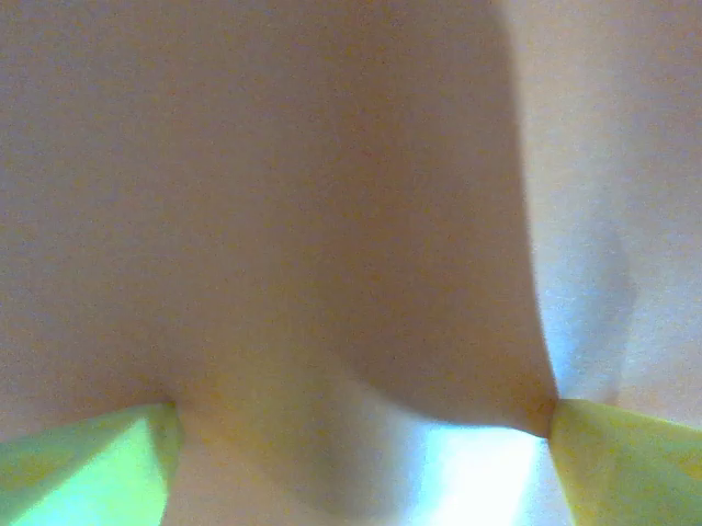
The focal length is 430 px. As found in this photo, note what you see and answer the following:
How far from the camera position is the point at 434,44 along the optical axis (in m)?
0.065

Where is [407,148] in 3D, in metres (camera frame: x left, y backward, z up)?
(-0.008, -0.071, 0.019)

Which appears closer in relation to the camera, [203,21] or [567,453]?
[203,21]

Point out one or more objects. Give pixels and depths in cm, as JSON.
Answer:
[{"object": "blurred paper", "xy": [329, 219], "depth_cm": 7.5}]

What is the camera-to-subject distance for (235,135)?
0.230 feet

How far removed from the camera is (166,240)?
3.02 inches

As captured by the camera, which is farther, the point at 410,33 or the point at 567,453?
the point at 567,453

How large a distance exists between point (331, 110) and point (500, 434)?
0.245 feet

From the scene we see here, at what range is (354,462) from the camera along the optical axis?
9.6 centimetres

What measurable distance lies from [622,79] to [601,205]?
0.066 ft

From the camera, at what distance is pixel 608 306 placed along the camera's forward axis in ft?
0.266

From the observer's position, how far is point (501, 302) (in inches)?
3.19

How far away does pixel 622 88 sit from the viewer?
6.7 cm

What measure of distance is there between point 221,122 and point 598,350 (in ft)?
0.269

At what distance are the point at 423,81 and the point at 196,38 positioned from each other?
0.116 feet

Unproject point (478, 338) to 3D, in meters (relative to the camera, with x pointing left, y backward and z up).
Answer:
(-0.024, -0.084, -0.014)

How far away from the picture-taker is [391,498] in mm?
100
